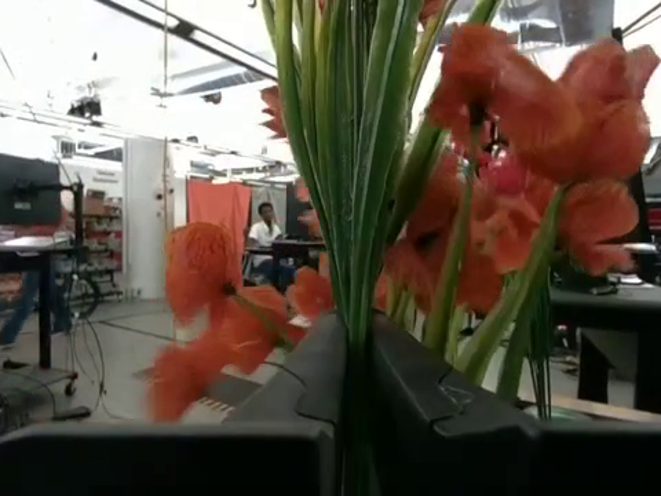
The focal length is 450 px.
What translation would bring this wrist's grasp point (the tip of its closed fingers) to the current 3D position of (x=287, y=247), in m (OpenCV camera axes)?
(-0.411, -0.025, 4.014)

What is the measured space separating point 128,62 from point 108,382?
2.999m

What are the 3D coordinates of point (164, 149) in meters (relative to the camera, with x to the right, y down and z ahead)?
(-1.993, -1.180, 5.271)

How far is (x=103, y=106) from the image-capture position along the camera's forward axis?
4.647m

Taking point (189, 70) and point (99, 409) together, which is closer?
point (99, 409)

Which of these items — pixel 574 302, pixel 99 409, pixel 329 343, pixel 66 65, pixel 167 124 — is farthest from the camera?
pixel 167 124

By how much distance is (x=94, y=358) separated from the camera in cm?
342.2

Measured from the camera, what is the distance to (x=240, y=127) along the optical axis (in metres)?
5.148

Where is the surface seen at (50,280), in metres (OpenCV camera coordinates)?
(-1.820, 0.210, 2.801)

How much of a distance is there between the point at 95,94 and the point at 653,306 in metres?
5.122

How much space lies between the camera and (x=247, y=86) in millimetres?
4742

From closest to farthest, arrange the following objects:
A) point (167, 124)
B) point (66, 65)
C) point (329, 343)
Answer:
point (329, 343) < point (66, 65) < point (167, 124)

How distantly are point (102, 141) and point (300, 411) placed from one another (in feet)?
18.544

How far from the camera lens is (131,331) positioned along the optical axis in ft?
13.798

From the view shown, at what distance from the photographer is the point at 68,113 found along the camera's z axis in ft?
14.760

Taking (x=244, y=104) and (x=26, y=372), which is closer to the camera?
(x=26, y=372)

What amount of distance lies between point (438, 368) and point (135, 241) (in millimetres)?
5692

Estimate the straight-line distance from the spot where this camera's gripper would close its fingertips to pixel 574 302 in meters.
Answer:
0.911

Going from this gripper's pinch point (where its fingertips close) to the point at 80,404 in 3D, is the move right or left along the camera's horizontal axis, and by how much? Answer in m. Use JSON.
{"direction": "left", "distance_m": 1.544}

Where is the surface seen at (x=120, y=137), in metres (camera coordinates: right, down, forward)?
(-2.437, -1.284, 5.064)

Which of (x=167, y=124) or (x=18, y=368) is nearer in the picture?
(x=18, y=368)

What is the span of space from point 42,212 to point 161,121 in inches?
101.32

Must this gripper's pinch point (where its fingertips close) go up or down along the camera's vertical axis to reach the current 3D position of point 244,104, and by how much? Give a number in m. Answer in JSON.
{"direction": "up", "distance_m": 1.640}

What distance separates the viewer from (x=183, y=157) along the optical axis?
5.307 m

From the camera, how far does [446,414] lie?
0.061 metres

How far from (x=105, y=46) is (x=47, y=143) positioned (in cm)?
130.3

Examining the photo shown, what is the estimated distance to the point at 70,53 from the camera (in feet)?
13.215
